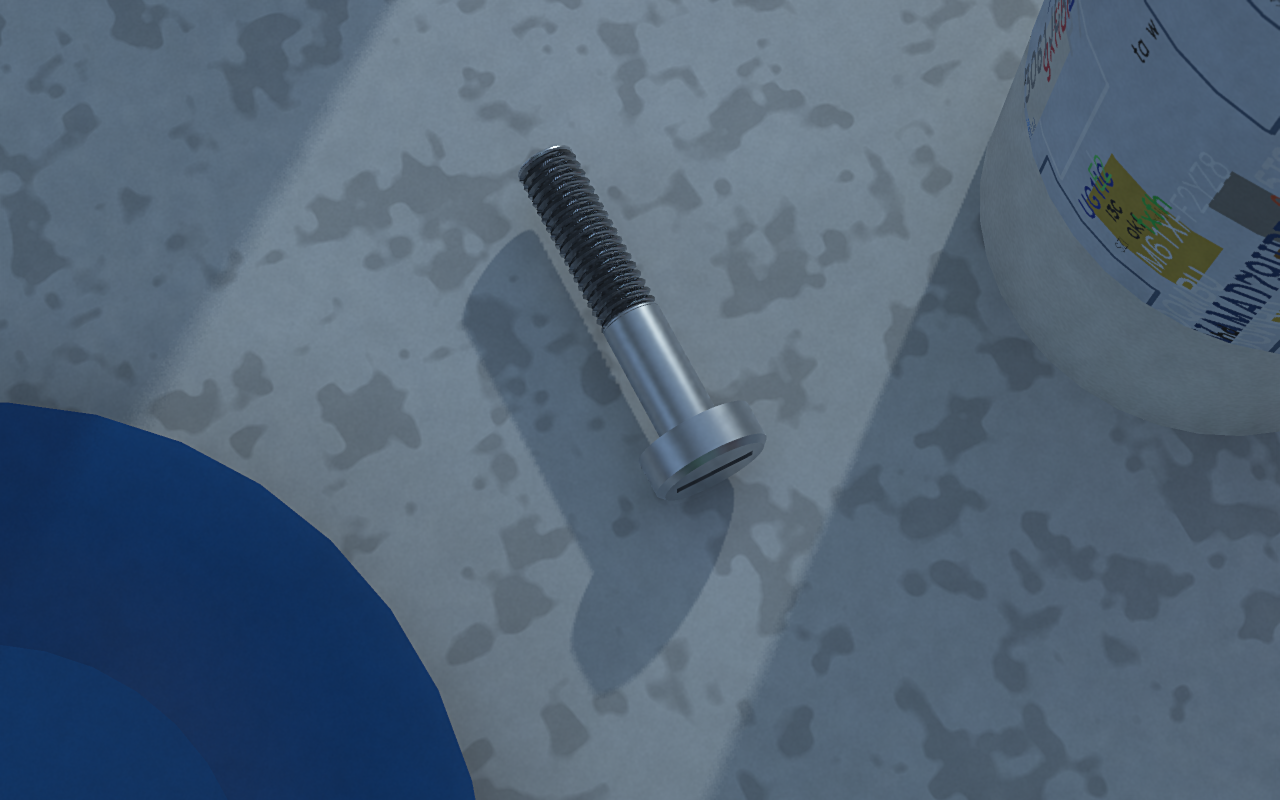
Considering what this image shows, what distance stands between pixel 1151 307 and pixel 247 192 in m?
0.146

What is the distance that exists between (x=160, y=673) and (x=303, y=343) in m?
0.057

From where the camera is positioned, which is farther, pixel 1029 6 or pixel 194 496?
pixel 1029 6

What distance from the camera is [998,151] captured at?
0.981 feet

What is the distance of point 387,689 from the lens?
0.278m

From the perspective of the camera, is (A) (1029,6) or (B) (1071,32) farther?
(A) (1029,6)

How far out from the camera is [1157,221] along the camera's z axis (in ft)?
0.813

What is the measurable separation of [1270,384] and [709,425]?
81 millimetres

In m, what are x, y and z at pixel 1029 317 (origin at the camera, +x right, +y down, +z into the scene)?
(0.061, -0.013, 0.303)

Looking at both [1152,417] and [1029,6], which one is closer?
[1152,417]

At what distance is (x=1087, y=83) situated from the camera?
0.245 metres

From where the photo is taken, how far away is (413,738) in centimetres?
27.6

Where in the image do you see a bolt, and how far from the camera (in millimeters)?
[640,337], 294 millimeters

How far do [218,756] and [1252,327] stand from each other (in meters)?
0.159

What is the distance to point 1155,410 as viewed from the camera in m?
0.299

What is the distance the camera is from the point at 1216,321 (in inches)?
10.29

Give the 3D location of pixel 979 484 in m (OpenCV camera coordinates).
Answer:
(0.053, 0.013, 0.302)

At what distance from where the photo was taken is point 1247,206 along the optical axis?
0.756 feet
